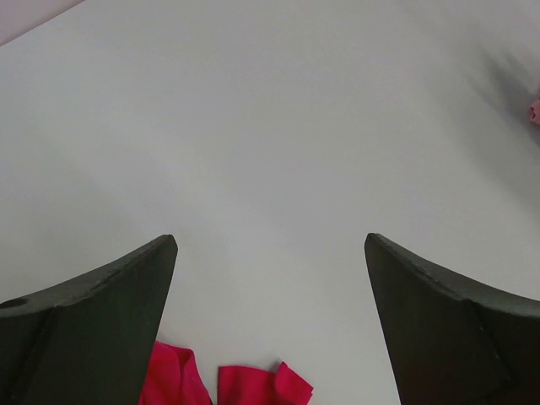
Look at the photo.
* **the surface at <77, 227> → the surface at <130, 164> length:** 0.086 m
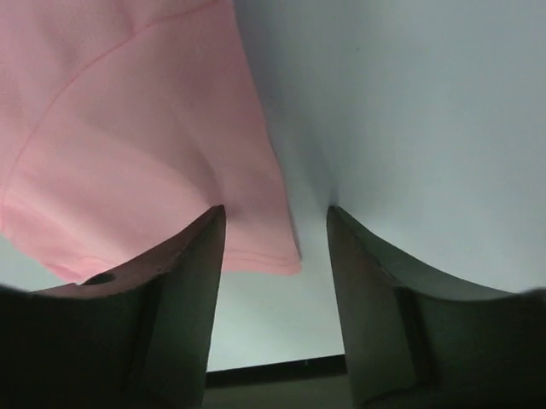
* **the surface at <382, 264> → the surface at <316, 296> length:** 0.112 m
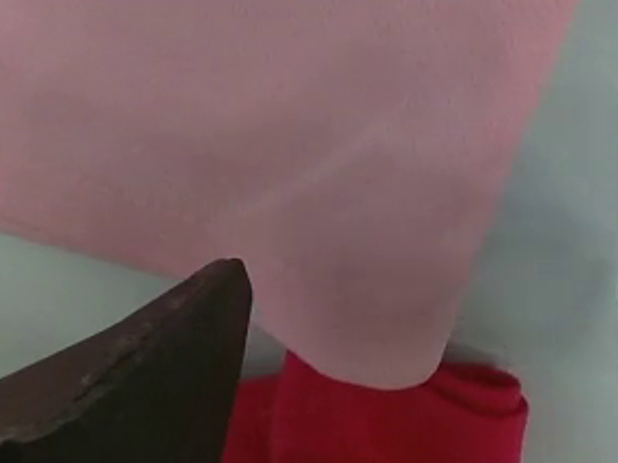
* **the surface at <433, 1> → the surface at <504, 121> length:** 0.024 m
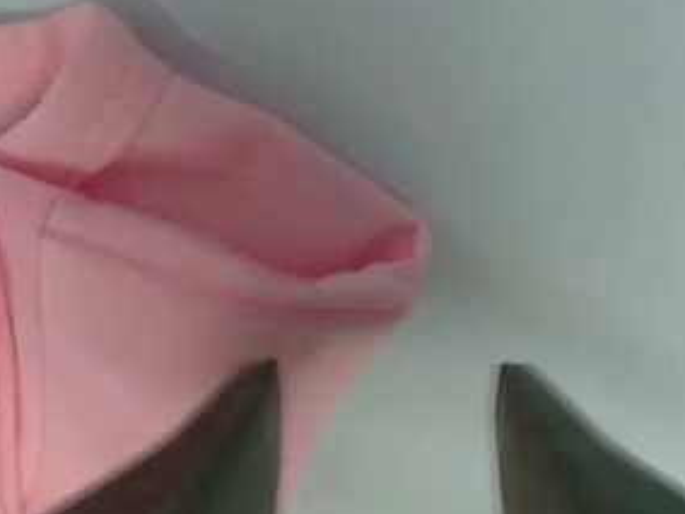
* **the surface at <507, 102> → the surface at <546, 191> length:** 0.016 m
